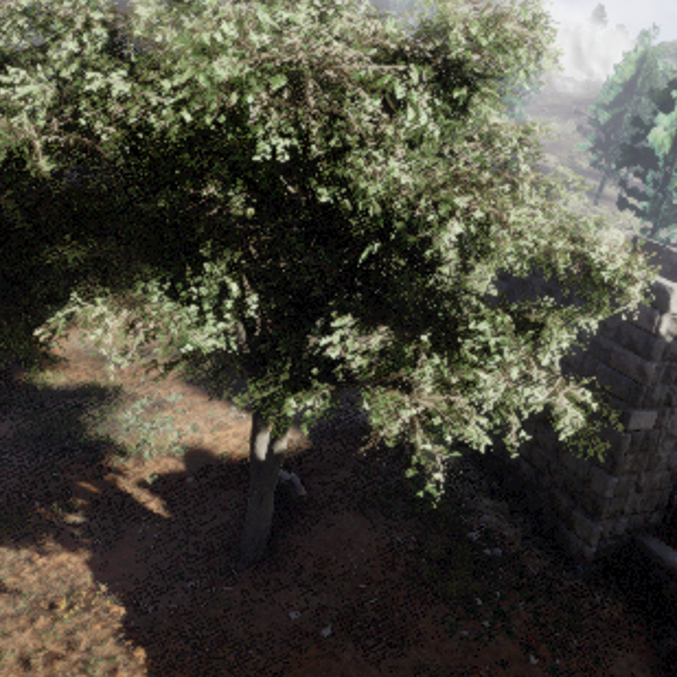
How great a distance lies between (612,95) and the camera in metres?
40.8

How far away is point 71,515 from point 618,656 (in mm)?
8502

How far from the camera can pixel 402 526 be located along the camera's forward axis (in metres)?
12.2

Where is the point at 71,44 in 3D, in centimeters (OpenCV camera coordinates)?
(-263, -300, 738)

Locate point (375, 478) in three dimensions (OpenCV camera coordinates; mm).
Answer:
(790, 2411, 13182)

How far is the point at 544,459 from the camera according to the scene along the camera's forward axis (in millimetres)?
12961

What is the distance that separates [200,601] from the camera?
10.3 metres

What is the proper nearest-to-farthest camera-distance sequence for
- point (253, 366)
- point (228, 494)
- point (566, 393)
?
point (566, 393) → point (253, 366) → point (228, 494)

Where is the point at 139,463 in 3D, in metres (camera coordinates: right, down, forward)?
(-3.15, 1.95, 13.20)

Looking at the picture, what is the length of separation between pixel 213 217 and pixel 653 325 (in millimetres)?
7145

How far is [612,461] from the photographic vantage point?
11.5m

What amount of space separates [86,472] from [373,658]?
5.85 metres

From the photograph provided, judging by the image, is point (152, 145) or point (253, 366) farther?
point (253, 366)

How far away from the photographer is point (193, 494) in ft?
42.0

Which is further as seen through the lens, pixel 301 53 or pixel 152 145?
pixel 152 145

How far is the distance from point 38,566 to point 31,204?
5.11 m

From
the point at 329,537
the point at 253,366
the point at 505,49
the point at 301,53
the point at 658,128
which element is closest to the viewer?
the point at 301,53

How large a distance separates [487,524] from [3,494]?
7602 millimetres

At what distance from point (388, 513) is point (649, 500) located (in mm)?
4694

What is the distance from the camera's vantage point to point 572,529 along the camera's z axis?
40.2ft

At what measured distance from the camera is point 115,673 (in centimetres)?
932

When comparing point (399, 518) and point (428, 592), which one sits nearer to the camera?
point (428, 592)

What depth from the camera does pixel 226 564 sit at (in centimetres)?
1106
